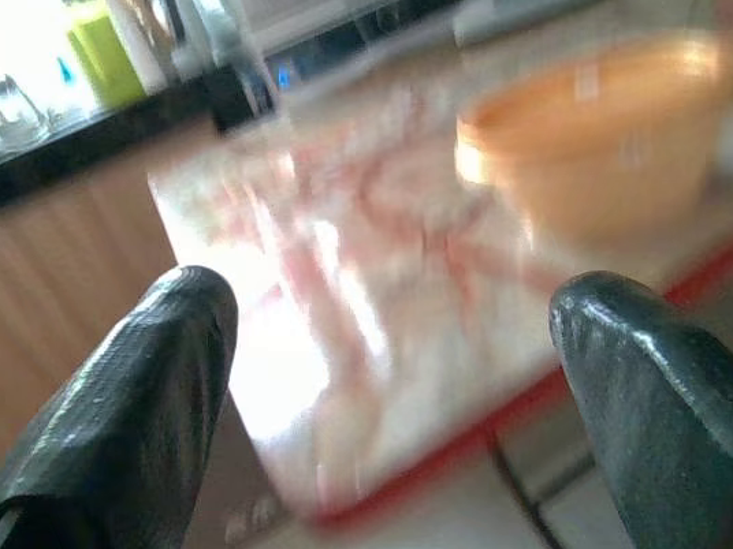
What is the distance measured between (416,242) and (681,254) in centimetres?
14.8

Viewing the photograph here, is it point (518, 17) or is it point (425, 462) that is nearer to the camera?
point (425, 462)

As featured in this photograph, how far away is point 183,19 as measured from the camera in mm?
973

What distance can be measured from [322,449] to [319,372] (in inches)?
1.98

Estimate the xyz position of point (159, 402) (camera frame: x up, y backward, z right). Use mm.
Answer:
(-15, -66, -25)

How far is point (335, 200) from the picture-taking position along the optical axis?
0.46 metres

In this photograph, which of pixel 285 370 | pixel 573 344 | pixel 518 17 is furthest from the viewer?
pixel 518 17

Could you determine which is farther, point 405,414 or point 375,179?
point 375,179

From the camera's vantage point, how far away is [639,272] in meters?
0.25

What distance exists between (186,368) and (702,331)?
0.07 meters

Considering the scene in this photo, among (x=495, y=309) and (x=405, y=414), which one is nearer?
(x=405, y=414)

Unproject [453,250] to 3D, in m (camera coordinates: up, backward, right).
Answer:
(0.014, -0.322, 0.051)

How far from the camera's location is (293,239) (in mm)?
412

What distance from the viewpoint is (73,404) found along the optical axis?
2.41 inches

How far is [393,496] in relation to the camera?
19.5 cm

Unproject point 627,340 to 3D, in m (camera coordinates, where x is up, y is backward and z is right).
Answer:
(-0.009, -0.078, 0.037)

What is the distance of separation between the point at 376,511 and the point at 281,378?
9.7cm

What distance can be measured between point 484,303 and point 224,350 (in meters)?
0.19

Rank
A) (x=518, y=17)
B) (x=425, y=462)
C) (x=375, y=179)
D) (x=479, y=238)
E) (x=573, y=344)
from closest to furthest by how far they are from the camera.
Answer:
1. (x=573, y=344)
2. (x=425, y=462)
3. (x=479, y=238)
4. (x=375, y=179)
5. (x=518, y=17)

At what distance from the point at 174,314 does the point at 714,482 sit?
0.231ft

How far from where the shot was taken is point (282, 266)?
37.5 cm

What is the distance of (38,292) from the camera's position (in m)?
1.02

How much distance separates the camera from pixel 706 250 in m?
0.25
